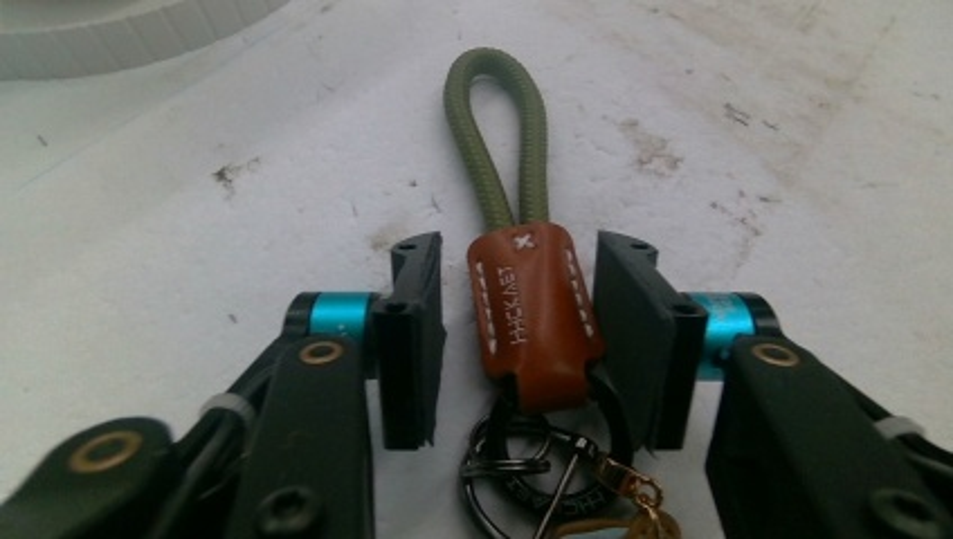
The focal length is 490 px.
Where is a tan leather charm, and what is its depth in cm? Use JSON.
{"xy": [540, 337], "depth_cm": 9.2}
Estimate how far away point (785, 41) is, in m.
0.16
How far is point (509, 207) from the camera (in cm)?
11.8
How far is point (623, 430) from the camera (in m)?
0.09
